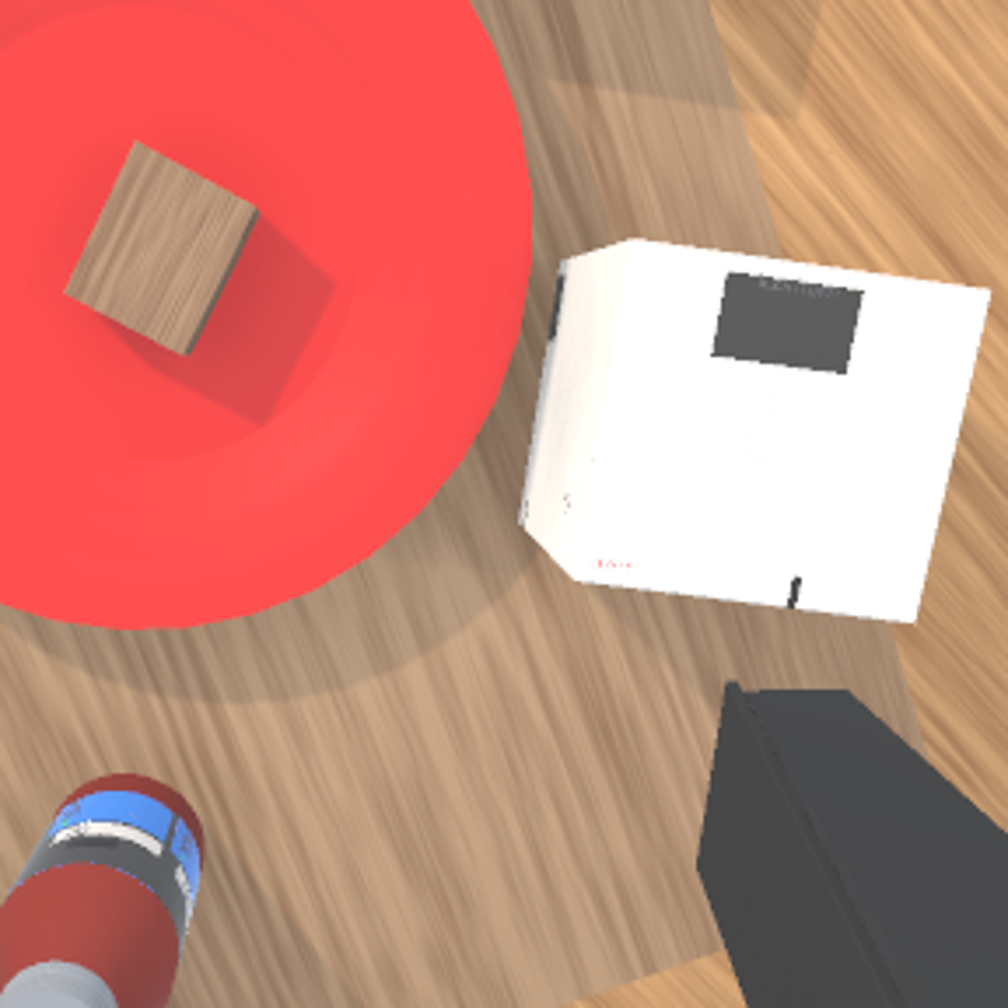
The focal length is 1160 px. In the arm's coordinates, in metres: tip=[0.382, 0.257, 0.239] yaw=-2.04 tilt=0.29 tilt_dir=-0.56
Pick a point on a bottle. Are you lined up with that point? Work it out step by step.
Bottle: pixel (89, 936)
Spot straight below the gripper: (311, 441)
Gap right in the picture ≈ -0.057 m
Gap up in the picture ≈ -0.117 m
Picture right, in the arm's axes = (cos(yaw), sin(yaw)) = (cos(-2.04), sin(-2.04)) = (-0.452, -0.892)
Picture up, in the arm's axes = (-sin(yaw), cos(yaw)) = (0.892, -0.452)
Move = gap right · picture right + gap up · picture up = -0.057 · (-0.452, -0.892) + (-0.117) · (0.892, -0.452) = (-0.079, 0.104) m
Target = tip + move = (0.382, 0.257) + (-0.079, 0.104) = (0.303, 0.361) m
Length of the move = √((-0.079)² + 0.104²) = 0.131 m
Lined up (within 0.02 m)? 0.131 ≥ 0.02, so no
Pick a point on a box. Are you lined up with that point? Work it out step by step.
Box: pixel (750, 428)
Spot straight below the gripper: (311, 441)
Gap right in the picture ≈ 0.105 m
Gap up in the picture ≈ 0.009 m
Picture right, in the arm's axes = (cos(yaw), sin(yaw)) = (cos(-2.04), sin(-2.04)) = (-0.452, -0.892)
Picture up, in the arm's axes = (-sin(yaw), cos(yaw)) = (0.892, -0.452)
Move = gap right · picture right + gap up · picture up = 0.105 · (-0.452, -0.892) + 0.009 · (0.892, -0.452) = (-0.039, -0.098) m
Target = tip + move = (0.382, 0.257) + (-0.039, -0.098) = (0.343, 0.159) m
Length of the move = √((-0.039)² + (-0.098)²) = 0.105 m
Lined up (within 0.02 m)? 0.105 ≥ 0.02, so no
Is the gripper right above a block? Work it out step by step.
Block: pixel (162, 250)
Spot straight below the gripper: (311, 441)
Gap right in the picture ≈ -0.040 m
Gap up in the picture ≈ 0.055 m
Picture right, in the arm's axes = (cos(yaw), sin(yaw)) = (cos(-2.04), sin(-2.04)) = (-0.452, -0.892)
Picture up, in the arm's axes = (-sin(yaw), cos(yaw)) = (0.892, -0.452)
Move = gap right · picture right + gap up · picture up = -0.040 · (-0.452, -0.892) + 0.055 · (0.892, -0.452) = (0.067, 0.011) m
Target = tip + move = (0.382, 0.257) + (0.067, 0.011) = (0.449, 0.268) m
Length of the move = √(0.067² + 0.011²) = 0.068 m
Lined up (within 0.02 m)? 0.068 ≥ 0.02, so no
